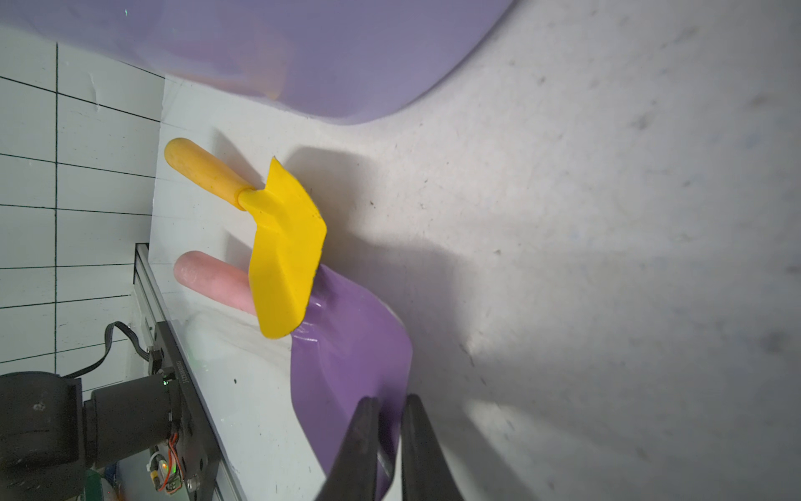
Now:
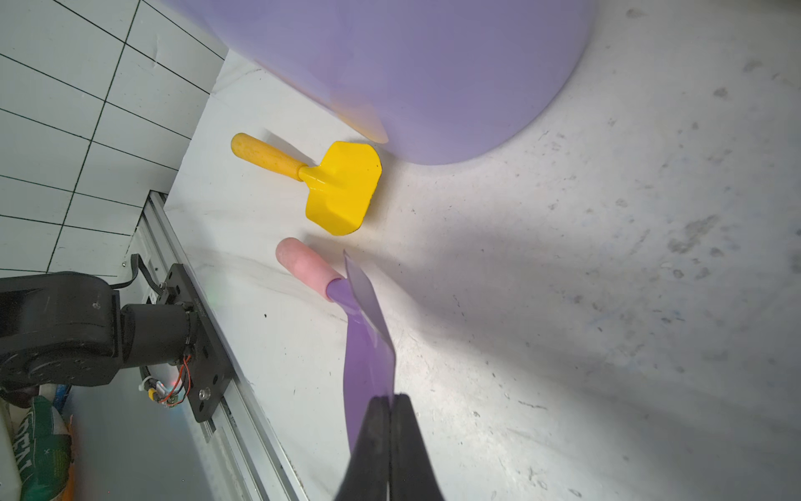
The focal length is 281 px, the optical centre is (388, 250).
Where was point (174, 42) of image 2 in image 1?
[111, 77]
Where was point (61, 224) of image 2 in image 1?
[54, 302]
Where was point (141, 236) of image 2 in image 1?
[136, 295]
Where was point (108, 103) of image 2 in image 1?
[60, 164]
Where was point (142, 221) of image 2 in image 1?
[136, 277]
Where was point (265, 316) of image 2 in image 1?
[235, 381]
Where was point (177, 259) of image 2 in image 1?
[163, 316]
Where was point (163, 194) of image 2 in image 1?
[147, 245]
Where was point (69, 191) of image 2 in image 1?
[51, 266]
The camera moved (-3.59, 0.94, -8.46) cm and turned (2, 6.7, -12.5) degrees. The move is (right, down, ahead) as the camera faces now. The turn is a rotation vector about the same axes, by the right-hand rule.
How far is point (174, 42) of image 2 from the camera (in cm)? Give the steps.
Same point in image 1: (111, 77)
Lens distortion: small, but non-square pixels can throw off triangulation
Depth ≈ 43.6 cm
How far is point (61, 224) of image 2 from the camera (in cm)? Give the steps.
Same point in image 1: (54, 302)
Lens distortion: small
With the camera's turn undone = (54, 302) rotated by (-2, -6.7, 12.5) degrees = (-45, 231)
Shift in x = -45 − 61 = -106 px
Pixels from centre = -45 − 388 = -433 px
Depth = (focal length × move right − pixels from centre × move ahead) / shift = (281 × (-3.59) − (-433) × (-8.46)) / (-106) = (-1008.79 − 3663.18) / (-106) = -4671.97 / (-106) = 44.1 cm
